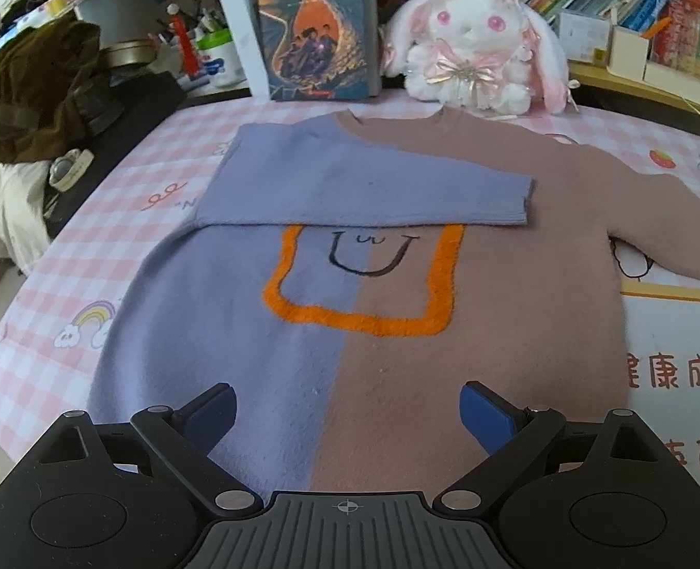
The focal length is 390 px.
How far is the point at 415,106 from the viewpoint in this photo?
444mm

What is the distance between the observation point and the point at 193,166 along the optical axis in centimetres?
44.4

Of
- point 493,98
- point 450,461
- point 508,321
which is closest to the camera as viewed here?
point 450,461

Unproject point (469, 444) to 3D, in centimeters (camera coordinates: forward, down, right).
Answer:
(18.8, 8.6, 6.5)

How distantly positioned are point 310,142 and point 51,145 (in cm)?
44.8

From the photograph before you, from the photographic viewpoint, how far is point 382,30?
43.3 centimetres

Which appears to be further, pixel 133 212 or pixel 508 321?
pixel 133 212

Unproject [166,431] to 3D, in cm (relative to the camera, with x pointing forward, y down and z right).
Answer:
(8.0, 3.5, -4.4)

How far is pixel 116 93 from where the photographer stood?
565mm

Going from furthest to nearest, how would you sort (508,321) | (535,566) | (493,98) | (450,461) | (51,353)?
1. (493,98)
2. (51,353)
3. (508,321)
4. (450,461)
5. (535,566)

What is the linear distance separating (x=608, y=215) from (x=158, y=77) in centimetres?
72.7

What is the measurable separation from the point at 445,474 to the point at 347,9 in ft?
1.595

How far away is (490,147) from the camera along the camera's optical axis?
1.153 ft

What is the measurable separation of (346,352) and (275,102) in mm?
438

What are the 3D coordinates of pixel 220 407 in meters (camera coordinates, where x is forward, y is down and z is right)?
(0.117, 0.040, -0.043)

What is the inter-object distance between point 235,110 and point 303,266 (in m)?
0.384

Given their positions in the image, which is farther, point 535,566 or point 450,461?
point 450,461

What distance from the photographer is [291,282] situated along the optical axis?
0.281 meters

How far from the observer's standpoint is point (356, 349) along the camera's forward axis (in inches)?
9.40

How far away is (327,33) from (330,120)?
13.0 centimetres

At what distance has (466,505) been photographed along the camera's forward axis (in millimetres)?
57

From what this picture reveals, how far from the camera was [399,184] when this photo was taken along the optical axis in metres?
0.330
